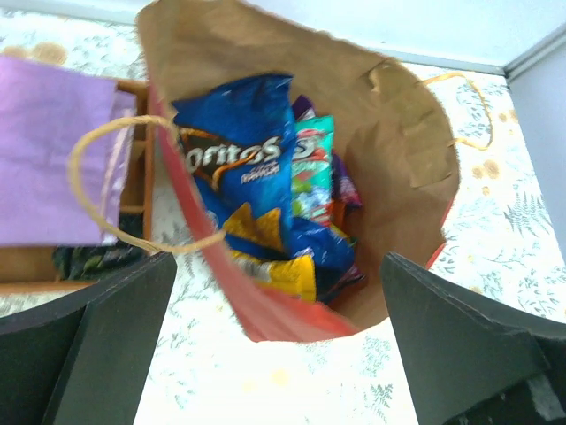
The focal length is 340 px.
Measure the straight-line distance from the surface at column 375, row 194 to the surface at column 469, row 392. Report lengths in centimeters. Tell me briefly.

Somewhere around 31.8 cm.

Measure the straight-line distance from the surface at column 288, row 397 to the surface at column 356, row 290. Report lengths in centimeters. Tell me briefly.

Somewhere around 17.8 cm.

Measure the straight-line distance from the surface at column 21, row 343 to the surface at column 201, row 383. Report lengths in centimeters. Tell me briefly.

Somewhere around 39.5 cm.

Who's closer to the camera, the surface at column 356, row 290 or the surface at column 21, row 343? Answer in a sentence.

That would be the surface at column 21, row 343.

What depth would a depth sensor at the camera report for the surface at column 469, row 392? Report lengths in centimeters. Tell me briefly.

Close to 8.2 cm.

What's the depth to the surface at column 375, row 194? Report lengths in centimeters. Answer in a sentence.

That's 38.7 cm.

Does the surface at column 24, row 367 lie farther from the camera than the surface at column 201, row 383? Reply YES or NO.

NO

